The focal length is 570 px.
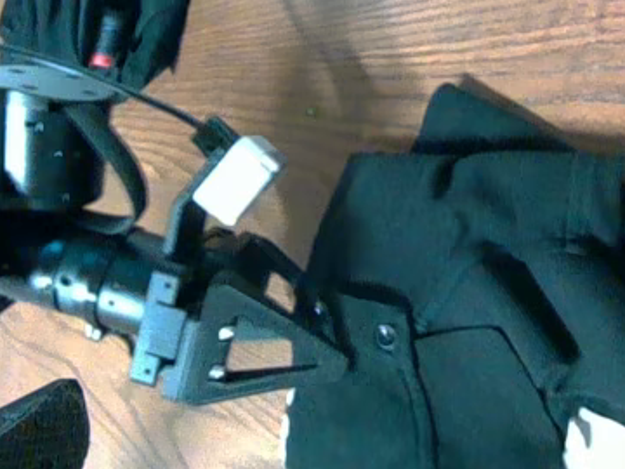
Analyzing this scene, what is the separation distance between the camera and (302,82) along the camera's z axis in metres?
0.406

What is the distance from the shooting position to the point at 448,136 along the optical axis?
0.292 metres

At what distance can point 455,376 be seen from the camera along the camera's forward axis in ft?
0.837

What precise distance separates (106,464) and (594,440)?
1.777 ft

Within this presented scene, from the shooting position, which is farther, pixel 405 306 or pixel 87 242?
pixel 87 242

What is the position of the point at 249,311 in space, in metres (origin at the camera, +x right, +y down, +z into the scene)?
(-0.029, 0.036, 0.272)

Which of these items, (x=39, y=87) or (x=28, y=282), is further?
(x=28, y=282)

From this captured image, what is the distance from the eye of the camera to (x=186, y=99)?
0.537m

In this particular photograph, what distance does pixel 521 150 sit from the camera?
0.858ft

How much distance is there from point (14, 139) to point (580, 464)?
0.285 m

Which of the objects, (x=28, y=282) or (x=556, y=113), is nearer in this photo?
(x=556, y=113)

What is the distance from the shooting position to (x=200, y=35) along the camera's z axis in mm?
526

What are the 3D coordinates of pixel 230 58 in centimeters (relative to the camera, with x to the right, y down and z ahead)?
(-6.8, -15.0, 48.3)

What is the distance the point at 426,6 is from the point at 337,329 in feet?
0.634

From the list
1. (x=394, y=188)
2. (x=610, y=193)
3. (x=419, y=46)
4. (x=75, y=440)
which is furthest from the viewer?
(x=419, y=46)

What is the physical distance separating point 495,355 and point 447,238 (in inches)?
2.27

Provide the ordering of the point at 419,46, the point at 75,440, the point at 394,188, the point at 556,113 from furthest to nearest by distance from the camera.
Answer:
the point at 419,46
the point at 394,188
the point at 556,113
the point at 75,440

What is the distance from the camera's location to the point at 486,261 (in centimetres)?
24.3

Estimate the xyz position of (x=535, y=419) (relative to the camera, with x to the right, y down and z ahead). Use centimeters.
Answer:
(9.2, 7.6, 22.5)

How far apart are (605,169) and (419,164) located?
92 millimetres

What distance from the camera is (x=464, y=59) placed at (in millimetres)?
299

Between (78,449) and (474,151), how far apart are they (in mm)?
231

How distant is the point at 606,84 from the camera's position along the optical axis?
23.9 centimetres
